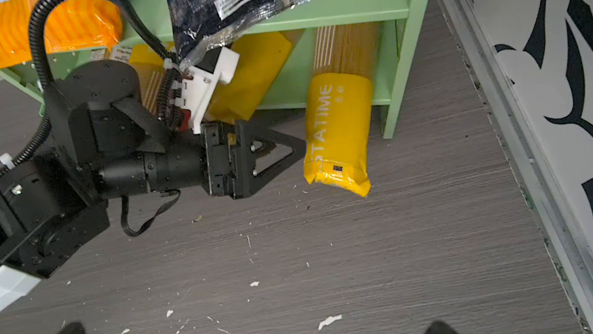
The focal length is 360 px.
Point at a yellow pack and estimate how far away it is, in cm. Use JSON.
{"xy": [338, 111], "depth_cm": 40.0}
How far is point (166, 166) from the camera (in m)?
0.32
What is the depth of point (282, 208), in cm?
54.2
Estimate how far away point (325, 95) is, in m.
0.41
